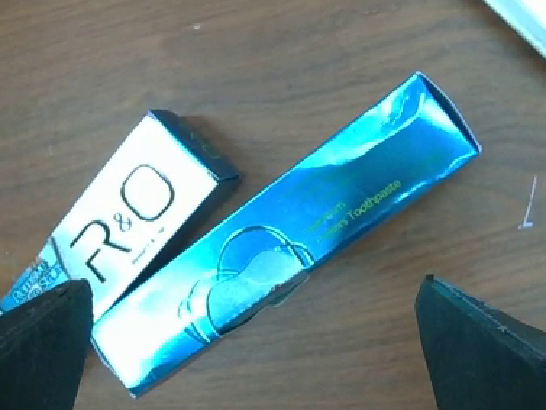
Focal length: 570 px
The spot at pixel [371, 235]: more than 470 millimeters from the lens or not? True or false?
False
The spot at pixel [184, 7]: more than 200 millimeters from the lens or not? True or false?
True
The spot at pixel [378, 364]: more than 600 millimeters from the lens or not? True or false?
False
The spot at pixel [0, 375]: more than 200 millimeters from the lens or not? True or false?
False
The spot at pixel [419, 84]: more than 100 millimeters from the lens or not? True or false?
True
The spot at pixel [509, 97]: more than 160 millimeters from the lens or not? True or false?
True
